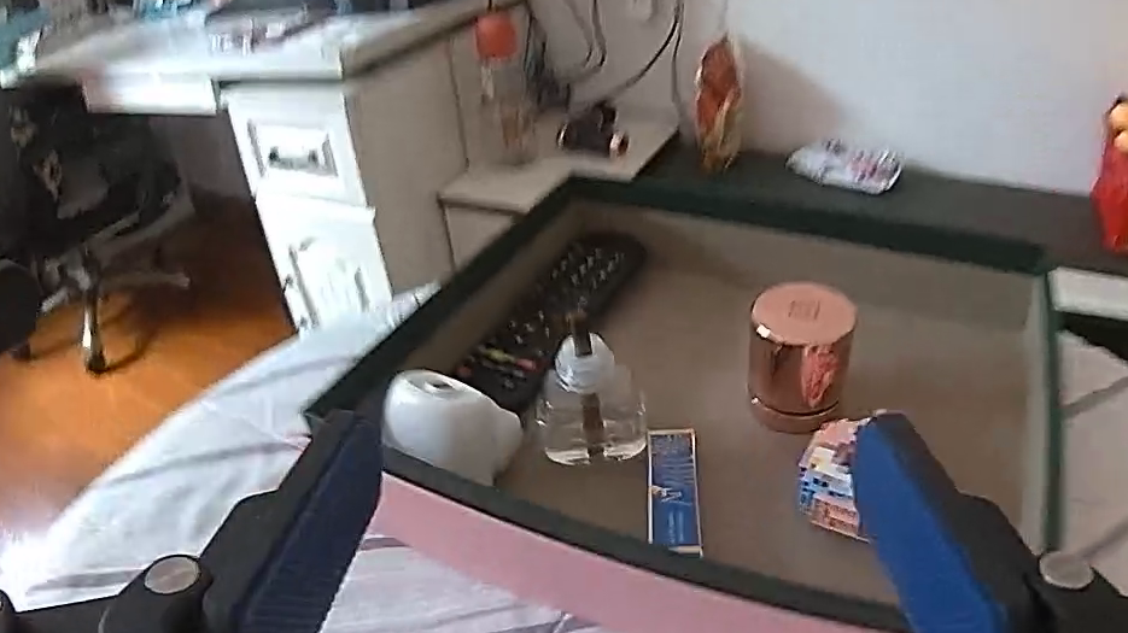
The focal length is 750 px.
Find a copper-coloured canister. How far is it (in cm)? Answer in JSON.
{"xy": [796, 350], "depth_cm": 29.9}
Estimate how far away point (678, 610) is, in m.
0.216
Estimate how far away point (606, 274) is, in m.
0.416
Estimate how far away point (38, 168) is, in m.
1.352
